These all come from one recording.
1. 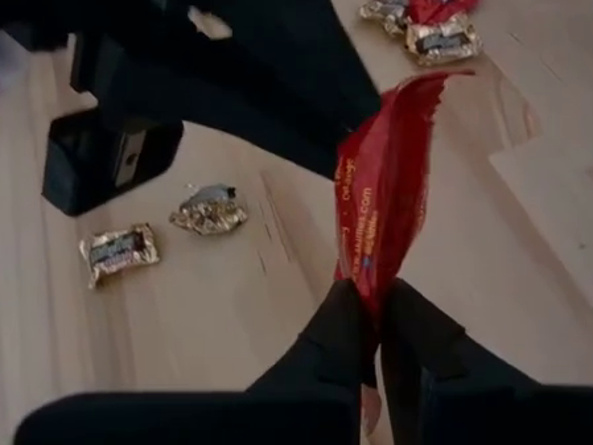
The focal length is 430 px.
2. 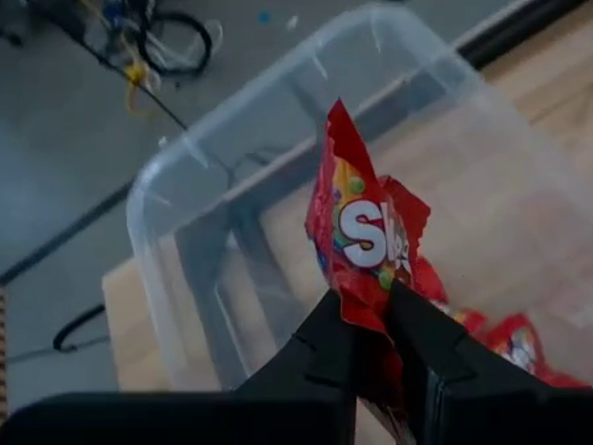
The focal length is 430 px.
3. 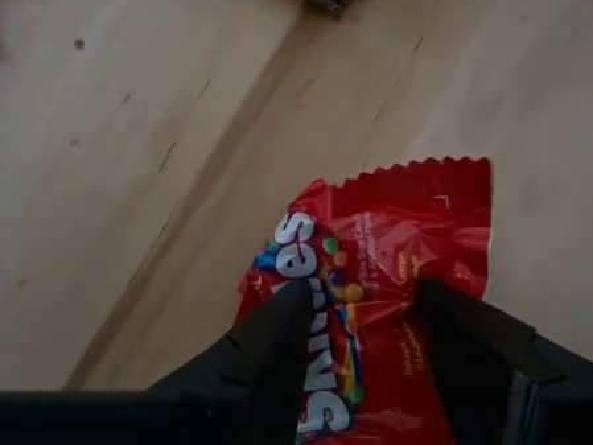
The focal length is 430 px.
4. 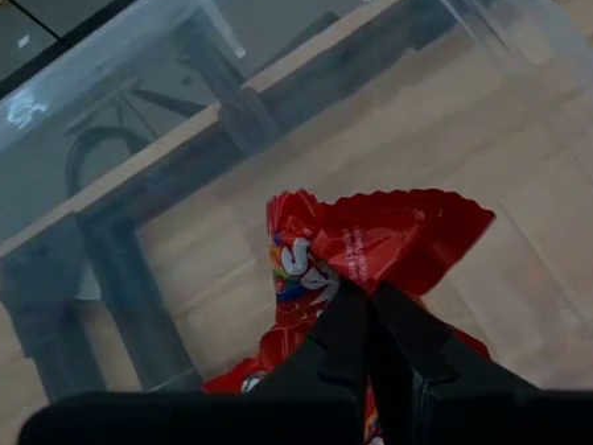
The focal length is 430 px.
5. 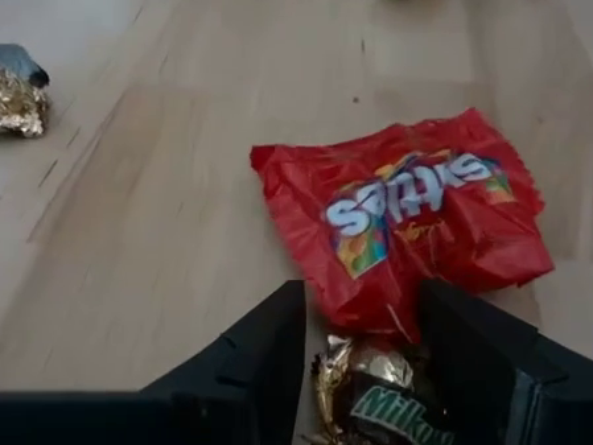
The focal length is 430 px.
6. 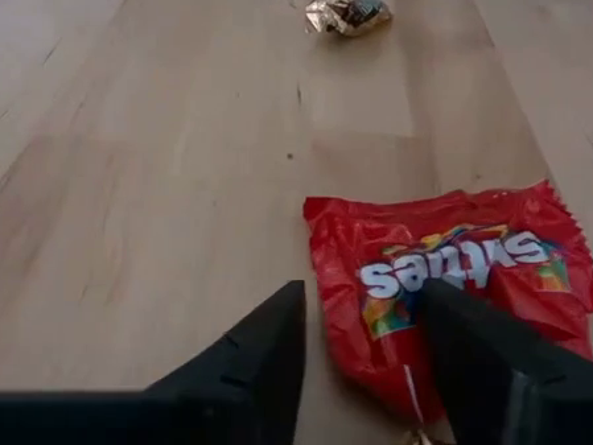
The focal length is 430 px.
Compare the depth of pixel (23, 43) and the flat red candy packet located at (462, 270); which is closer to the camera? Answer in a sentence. In the comparison between pixel (23, 43) and the flat red candy packet located at (462, 270), the closer to the camera is the flat red candy packet located at (462, 270).
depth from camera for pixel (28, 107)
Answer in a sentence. From the lens, pixel (28, 107) is about 6.1 in away.
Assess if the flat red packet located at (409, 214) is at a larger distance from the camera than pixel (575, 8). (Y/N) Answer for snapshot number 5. N.
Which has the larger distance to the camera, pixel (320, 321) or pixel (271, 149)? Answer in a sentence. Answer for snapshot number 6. When pixel (320, 321) and pixel (271, 149) are compared by camera distance, the farther is pixel (271, 149).
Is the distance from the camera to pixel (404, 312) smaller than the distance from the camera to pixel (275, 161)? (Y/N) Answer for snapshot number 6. Y.
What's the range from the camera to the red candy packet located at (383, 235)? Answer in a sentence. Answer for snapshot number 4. In camera coordinates, the red candy packet located at (383, 235) has a depth of 4.1 in.
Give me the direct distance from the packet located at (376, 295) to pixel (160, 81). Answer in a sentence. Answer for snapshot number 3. Taking depth into account, the packet located at (376, 295) and pixel (160, 81) are 3.2 in apart.
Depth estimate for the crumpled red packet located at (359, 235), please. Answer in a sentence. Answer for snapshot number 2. The crumpled red packet located at (359, 235) sits 3.4 in from the camera.
